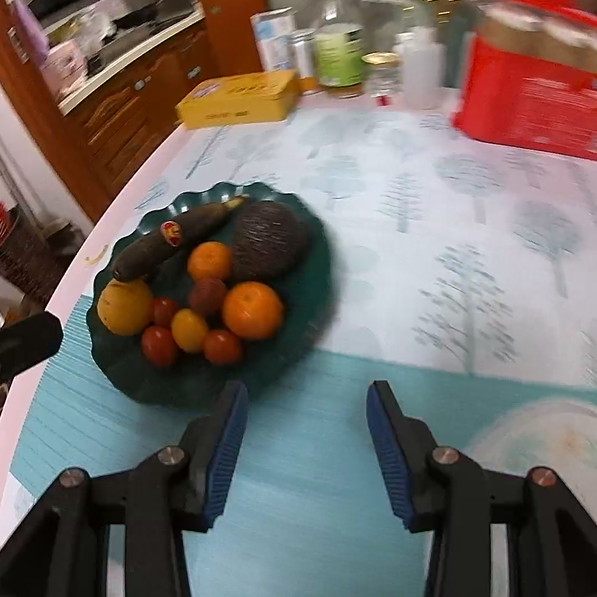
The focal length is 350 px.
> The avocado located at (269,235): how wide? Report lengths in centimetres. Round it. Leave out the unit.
6
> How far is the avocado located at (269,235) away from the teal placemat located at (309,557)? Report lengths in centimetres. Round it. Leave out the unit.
24
